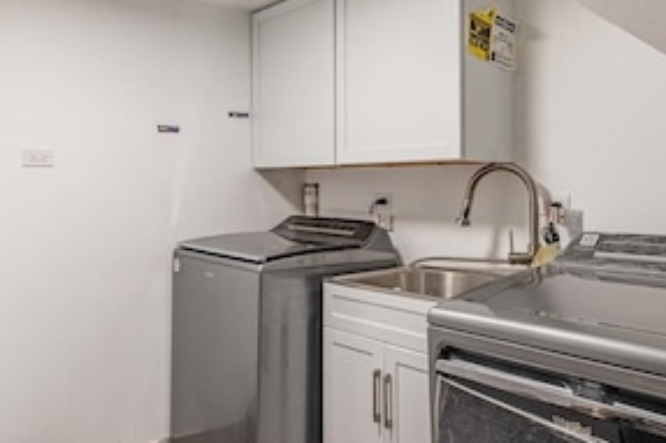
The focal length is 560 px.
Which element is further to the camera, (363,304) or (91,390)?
(91,390)

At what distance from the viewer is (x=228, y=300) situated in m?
2.29

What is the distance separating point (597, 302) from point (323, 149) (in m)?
1.41

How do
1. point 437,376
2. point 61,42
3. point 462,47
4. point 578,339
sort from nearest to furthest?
point 578,339 < point 437,376 < point 462,47 < point 61,42

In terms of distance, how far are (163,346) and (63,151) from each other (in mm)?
1024

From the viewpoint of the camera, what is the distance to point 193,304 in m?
2.52

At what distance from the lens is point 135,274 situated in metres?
2.57

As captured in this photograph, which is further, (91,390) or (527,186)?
(91,390)

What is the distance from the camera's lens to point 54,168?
2.31 m

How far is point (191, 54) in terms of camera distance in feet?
8.82

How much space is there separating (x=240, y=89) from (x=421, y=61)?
1164 mm

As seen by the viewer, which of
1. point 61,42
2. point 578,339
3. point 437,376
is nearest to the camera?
point 578,339

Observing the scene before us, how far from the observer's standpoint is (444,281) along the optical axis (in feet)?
7.75

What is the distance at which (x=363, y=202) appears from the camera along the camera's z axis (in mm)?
2768

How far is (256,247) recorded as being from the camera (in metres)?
2.39

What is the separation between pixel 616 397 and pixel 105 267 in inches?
82.2

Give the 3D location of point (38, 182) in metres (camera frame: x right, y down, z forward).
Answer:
(-1.25, -0.17, 2.27)

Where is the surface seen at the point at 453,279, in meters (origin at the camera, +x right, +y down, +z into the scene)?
(0.48, 0.23, 2.32)

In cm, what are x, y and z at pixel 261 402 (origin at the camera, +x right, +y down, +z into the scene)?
(-28, 68, 215)

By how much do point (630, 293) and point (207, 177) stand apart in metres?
1.97

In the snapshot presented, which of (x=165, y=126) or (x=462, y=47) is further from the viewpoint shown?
(x=165, y=126)

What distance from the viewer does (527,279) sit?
165cm

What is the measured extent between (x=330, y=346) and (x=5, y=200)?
143 centimetres
